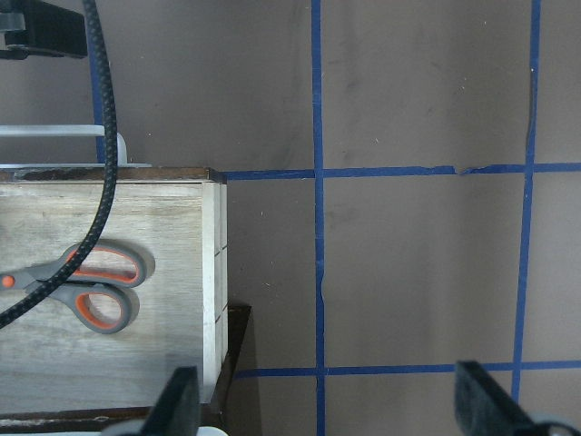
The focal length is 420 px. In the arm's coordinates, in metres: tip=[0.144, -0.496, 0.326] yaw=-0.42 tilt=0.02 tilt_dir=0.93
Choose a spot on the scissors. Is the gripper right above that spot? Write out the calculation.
Scissors: at (93, 292)
Going straight down, the gripper lands at: (304, 245)
Offset right in the image ~ -0.183 m
Offset up in the image ~ -0.018 m
Image right, in the arm's axes = (cos(yaw), sin(yaw)) = (cos(-0.42), sin(-0.42)) = (0.913, -0.408)
Image up, in the arm's axes = (-sin(yaw), cos(yaw)) = (0.408, 0.913)
Move = offset right * image right + offset up * image up = -0.183 * (0.913, -0.408) + (-0.018) * (0.408, 0.913) = (-0.174, 0.058) m
Target = tip + move = (0.144, -0.496) + (-0.174, 0.058) = (-0.030, -0.438) m
Length of the move = sqrt((-0.174)**2 + 0.058**2) = 0.183 m
Lined up (within 0.02 m)? 0.183 >= 0.02, so no
